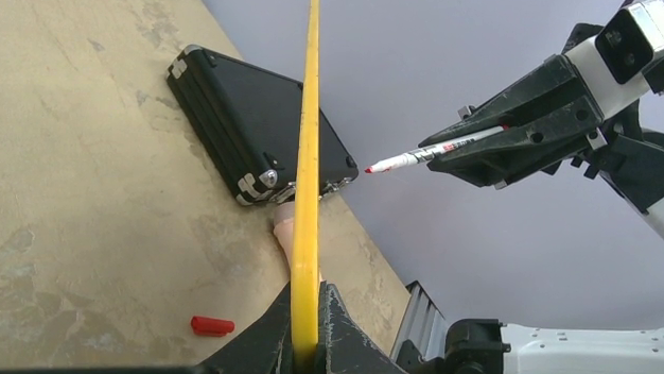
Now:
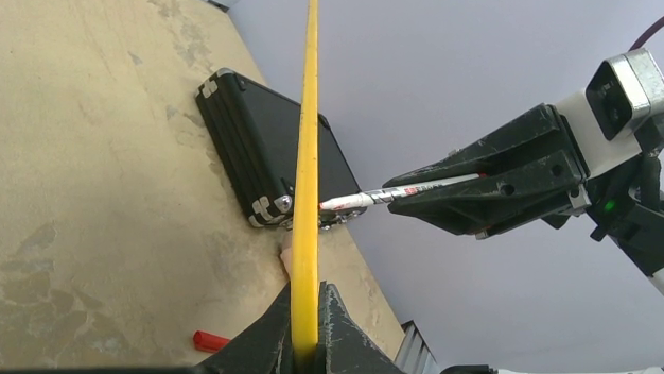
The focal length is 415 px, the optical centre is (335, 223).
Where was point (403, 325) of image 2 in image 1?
[408, 286]
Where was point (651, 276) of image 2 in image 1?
[646, 212]
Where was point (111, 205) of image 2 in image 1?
[89, 201]
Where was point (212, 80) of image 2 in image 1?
[181, 59]
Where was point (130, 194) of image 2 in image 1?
[108, 187]
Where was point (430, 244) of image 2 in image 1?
[426, 203]
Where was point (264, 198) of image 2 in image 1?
[249, 175]
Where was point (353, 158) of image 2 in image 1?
[340, 124]
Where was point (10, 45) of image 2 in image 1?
out of view
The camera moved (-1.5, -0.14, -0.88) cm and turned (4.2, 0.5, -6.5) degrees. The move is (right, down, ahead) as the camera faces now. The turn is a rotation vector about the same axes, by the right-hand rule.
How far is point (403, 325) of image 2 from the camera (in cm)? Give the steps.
Match in image 1: (408, 286)
Lens distortion: small
With the camera's turn undone = (408, 286) rotated by (-4.2, -0.5, 6.5) degrees = (396, 325)
Disparity in x = 396 - 403 = -7 px, too small to triangulate
Estimated depth: about 81.4 cm
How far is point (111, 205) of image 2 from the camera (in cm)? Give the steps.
Match in image 1: (89, 201)
Lens distortion: small
With the camera's turn undone = (89, 201) rotated by (-4.2, -0.5, 6.5) degrees = (87, 203)
Disparity in x = 87 - 111 = -24 px
Pixels from centre = 87 - 335 = -248 px
Depth = (focal length * move right - pixels from centre * move ahead) / disparity = (415 * (-1.5) - (-248) * (-0.88)) / (-24) = (-622.5 - 218.24) / (-24) = -840.74 / (-24) = 35.0 cm
